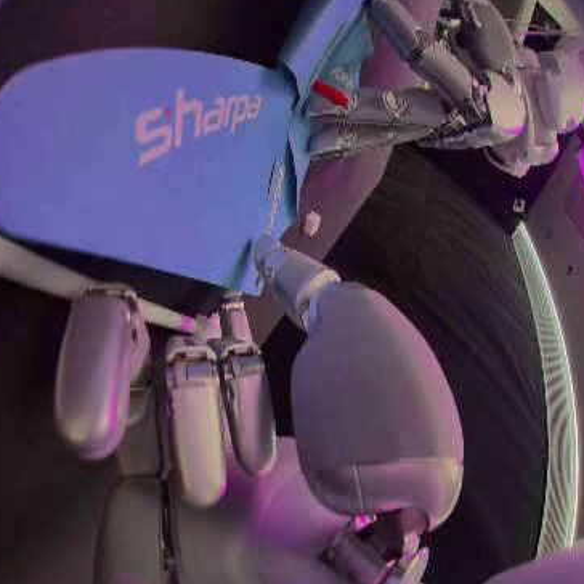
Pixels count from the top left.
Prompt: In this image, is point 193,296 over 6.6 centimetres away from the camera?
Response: Yes

